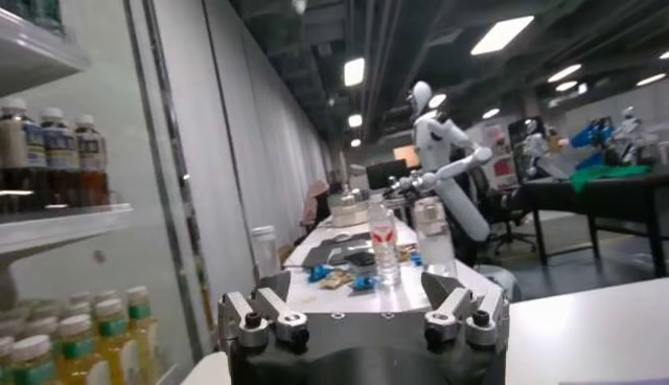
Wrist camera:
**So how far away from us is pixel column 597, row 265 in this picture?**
2.79 m.

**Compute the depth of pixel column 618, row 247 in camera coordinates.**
3.07 m.

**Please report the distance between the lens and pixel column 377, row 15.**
4.84 m.

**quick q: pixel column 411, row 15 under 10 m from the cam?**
Yep.

